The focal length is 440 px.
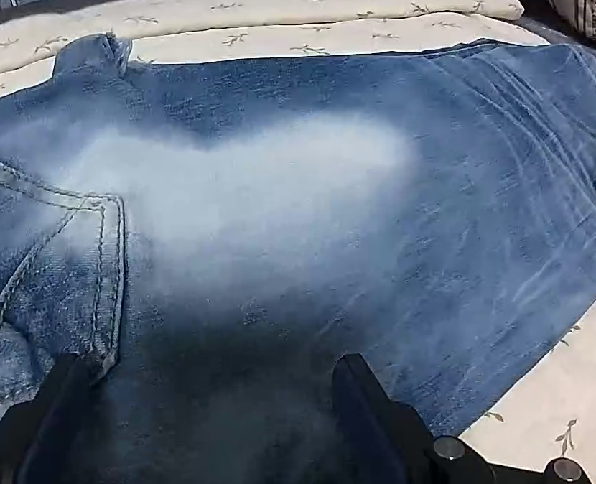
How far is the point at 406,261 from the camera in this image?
17.5cm

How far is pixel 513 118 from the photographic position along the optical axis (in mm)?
229

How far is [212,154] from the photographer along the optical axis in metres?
0.185

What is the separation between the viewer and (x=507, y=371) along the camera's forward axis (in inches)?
6.02

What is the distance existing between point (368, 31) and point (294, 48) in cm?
7.2

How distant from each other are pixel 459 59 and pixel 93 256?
0.834 ft

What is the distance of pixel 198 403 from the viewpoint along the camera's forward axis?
0.373 ft

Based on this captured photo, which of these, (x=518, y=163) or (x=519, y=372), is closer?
(x=519, y=372)

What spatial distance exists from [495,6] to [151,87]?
37.4 cm

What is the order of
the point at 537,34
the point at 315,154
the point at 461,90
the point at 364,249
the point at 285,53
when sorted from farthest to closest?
the point at 537,34 → the point at 285,53 → the point at 461,90 → the point at 315,154 → the point at 364,249

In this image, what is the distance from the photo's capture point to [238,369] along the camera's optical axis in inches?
4.95

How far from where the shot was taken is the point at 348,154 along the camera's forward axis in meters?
0.205

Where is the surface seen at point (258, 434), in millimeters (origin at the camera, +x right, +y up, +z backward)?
(-9, -52, -111)

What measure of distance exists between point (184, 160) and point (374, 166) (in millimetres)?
87

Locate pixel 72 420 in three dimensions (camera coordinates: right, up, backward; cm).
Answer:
(-5.0, -4.2, -8.6)

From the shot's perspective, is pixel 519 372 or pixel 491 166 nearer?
pixel 519 372

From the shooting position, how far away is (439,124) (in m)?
0.216

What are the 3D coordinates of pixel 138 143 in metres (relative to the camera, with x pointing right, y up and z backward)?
(-0.066, 0.042, -0.176)

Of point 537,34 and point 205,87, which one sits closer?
point 205,87

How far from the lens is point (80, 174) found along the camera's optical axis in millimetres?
159

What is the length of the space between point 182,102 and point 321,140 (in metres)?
0.073

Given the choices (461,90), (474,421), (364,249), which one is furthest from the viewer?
(461,90)

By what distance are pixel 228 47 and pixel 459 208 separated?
0.189 meters
